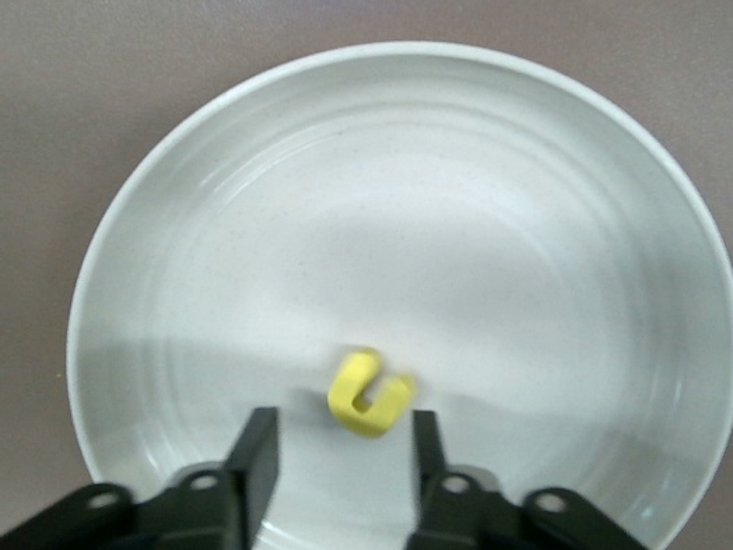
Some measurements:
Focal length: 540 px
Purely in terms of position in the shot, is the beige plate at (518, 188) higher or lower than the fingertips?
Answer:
Higher.
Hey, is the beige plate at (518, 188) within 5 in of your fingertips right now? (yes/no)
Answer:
Yes.
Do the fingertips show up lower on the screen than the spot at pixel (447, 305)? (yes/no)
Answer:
Yes.
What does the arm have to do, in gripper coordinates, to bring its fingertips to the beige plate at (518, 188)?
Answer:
Right 2.0 in / up 3.0 in / forward 0.3 in.
